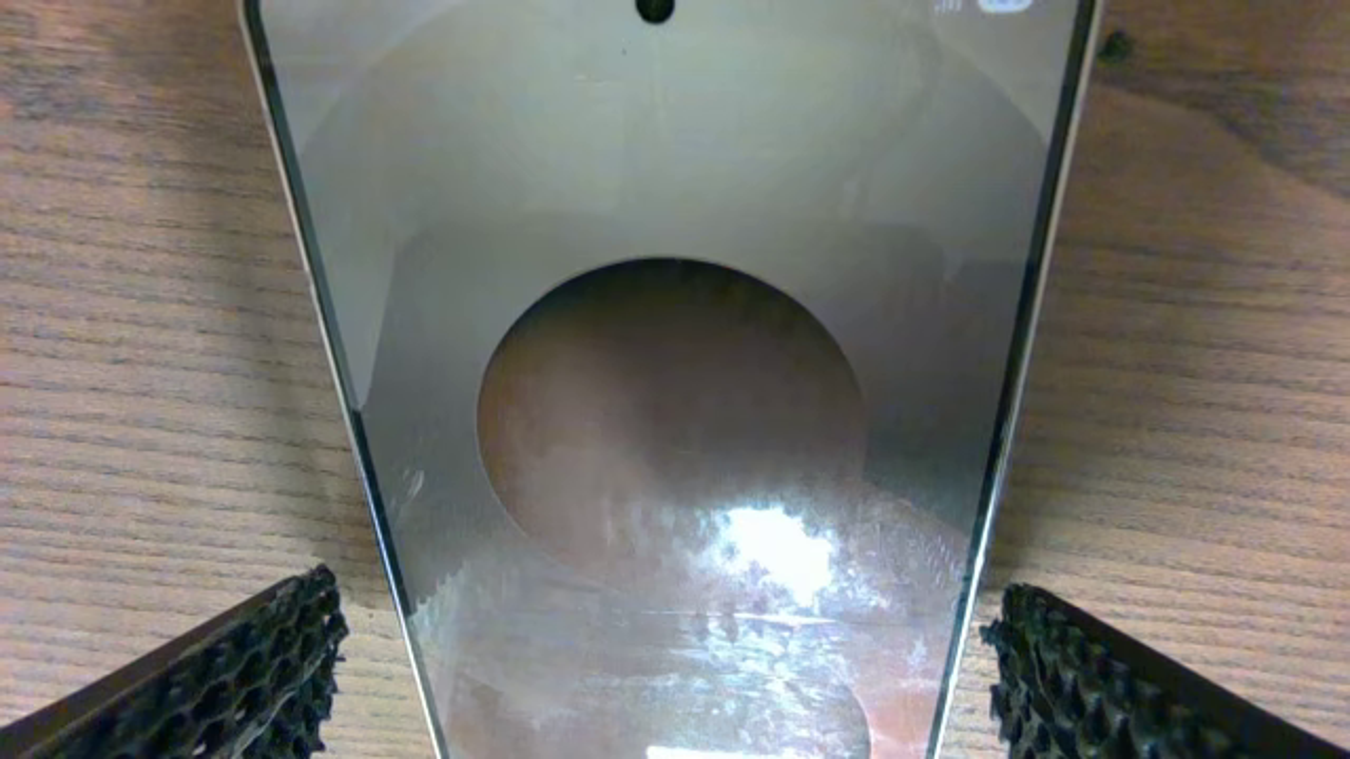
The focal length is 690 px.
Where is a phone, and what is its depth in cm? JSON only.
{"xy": [678, 213], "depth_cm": 7.0}
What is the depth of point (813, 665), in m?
0.097
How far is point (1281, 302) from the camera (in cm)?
8.1
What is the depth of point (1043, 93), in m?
0.065
